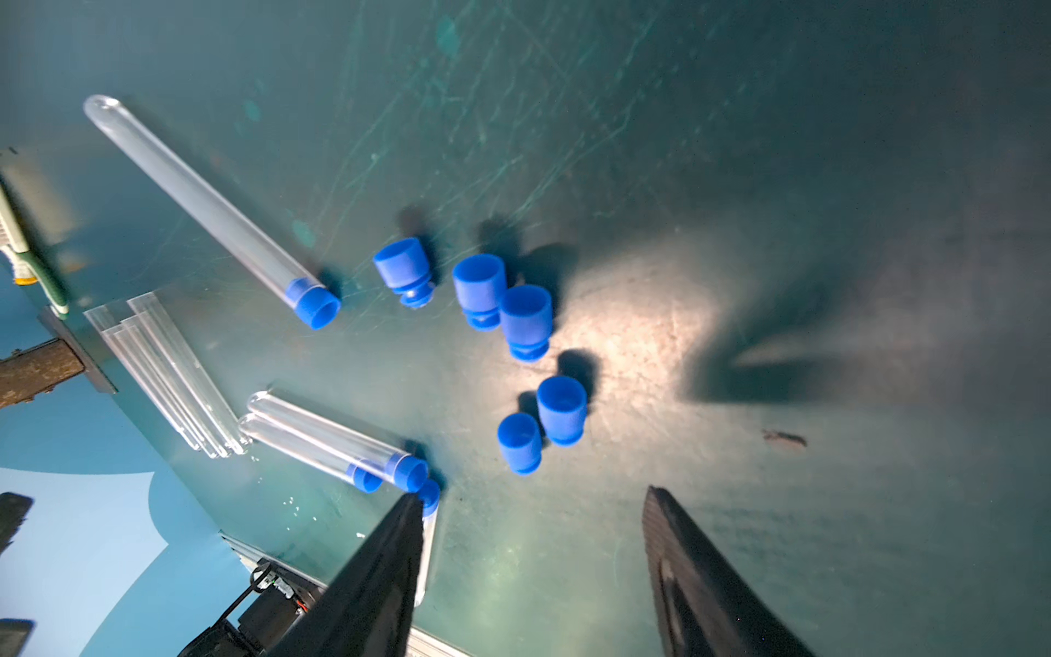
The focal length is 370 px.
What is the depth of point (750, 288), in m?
0.09
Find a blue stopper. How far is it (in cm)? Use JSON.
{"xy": [403, 265], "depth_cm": 11.9}
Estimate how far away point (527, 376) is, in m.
0.13
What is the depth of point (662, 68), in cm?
7.6
